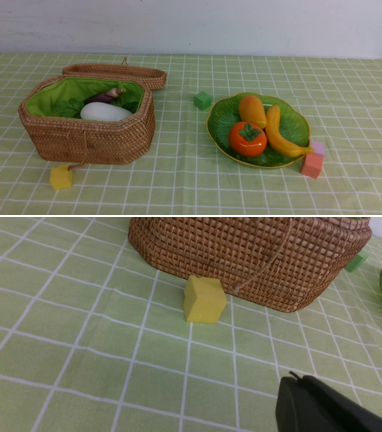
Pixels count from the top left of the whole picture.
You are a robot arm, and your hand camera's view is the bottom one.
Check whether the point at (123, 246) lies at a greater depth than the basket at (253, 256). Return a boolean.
True
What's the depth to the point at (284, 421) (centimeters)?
Approx. 10.1 cm.
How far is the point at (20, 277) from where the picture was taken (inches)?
Approx. 9.5 in.
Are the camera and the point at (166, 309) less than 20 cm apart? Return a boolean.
False
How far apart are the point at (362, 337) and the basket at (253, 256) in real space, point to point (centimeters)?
Approx. 19.8 cm.
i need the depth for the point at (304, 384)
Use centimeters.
Approx. 10.4 cm.
